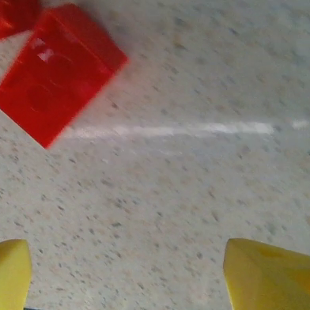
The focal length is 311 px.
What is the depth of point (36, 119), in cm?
12.5
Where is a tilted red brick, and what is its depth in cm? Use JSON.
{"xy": [59, 73], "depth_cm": 11.3}
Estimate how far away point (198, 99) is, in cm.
12.7
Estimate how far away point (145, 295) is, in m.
0.197
